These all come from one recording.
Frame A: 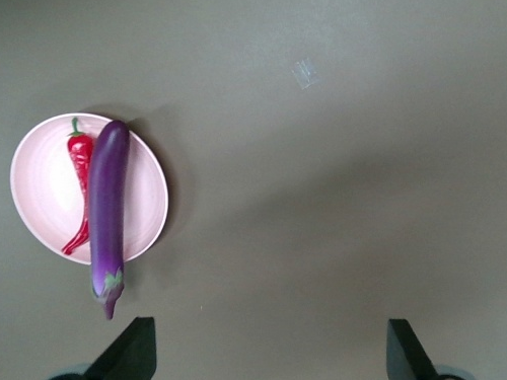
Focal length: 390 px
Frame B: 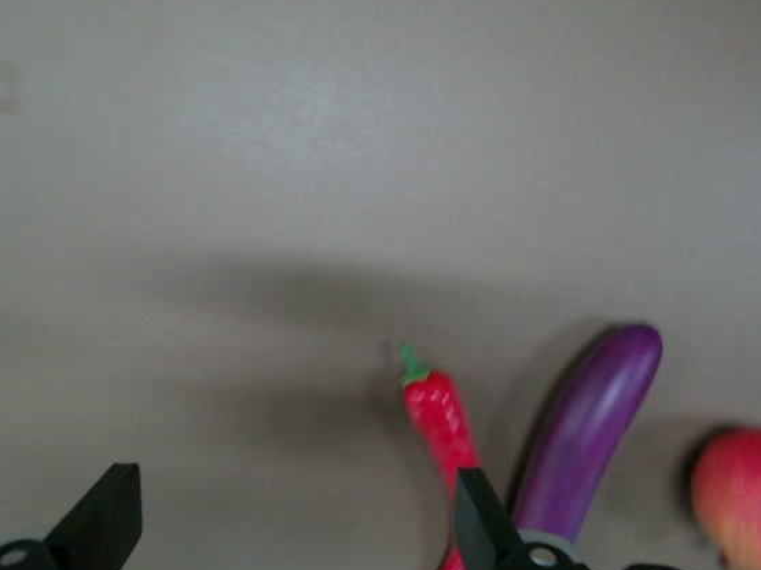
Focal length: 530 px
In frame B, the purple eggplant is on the right.
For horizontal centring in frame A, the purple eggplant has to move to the right.
